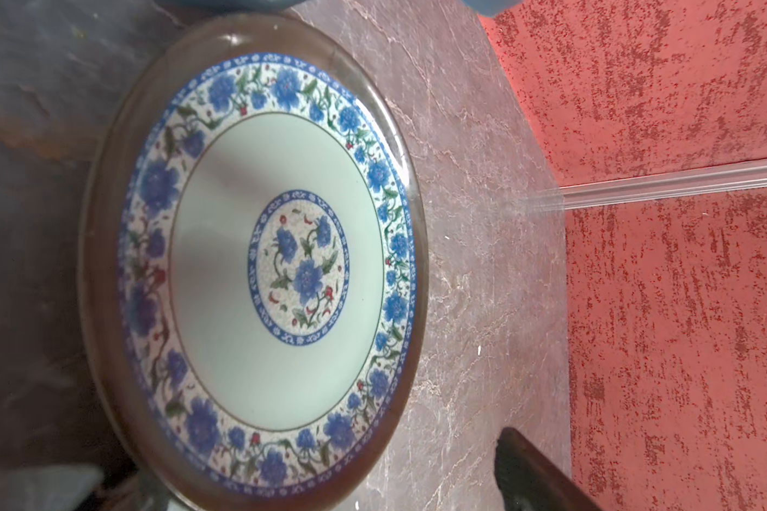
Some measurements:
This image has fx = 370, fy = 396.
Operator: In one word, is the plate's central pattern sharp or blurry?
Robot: Sharp
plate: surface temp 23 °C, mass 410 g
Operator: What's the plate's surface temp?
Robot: 23 °C
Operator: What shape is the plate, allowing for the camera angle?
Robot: Round, looks oval from here
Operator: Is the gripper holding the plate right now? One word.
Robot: No
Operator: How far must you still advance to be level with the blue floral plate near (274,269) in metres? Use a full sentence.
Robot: Looking down the gripper's axis, the fingertips are behind the blue floral plate near (274,269) by 0.049 metres.
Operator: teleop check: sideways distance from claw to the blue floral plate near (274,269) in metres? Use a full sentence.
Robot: The arm's lateral step to align the jaws with the blue floral plate near (274,269) is 0.020 metres left.
